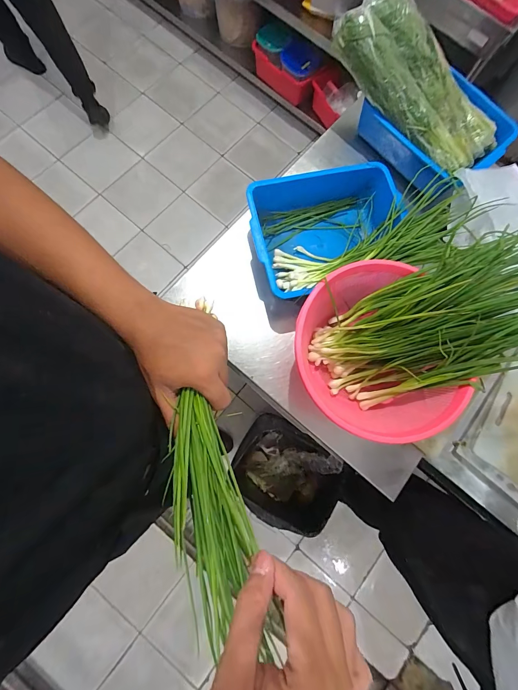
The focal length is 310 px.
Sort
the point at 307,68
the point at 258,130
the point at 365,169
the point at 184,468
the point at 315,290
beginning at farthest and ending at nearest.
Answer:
the point at 258,130 → the point at 307,68 → the point at 365,169 → the point at 315,290 → the point at 184,468

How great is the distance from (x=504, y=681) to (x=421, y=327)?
459 millimetres

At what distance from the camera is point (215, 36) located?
1584mm

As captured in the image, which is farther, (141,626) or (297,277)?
(141,626)

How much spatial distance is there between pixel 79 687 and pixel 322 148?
199.1 cm

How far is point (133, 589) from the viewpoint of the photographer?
4.345 ft

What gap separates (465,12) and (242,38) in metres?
1.20

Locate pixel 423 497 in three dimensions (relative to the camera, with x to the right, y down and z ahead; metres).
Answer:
(0.463, 0.415, 0.899)

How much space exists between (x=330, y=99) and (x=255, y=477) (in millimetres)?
1791

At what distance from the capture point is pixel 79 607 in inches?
54.29

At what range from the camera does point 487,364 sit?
1.481 ft

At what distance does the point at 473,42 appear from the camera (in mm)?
857

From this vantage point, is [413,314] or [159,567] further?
[159,567]

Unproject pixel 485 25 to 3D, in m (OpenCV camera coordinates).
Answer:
(0.694, -0.978, 0.822)

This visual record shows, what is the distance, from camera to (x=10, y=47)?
4.894 ft

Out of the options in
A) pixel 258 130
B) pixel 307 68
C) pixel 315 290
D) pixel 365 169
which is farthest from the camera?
pixel 258 130

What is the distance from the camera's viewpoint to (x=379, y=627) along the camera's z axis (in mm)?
1445

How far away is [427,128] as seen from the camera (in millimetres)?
579

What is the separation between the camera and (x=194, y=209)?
1597mm

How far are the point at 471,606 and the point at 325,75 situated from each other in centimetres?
187.8

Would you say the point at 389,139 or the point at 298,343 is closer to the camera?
the point at 298,343

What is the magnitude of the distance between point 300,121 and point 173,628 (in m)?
2.39

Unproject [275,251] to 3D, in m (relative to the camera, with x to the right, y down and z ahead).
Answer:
(0.038, -0.206, 0.647)
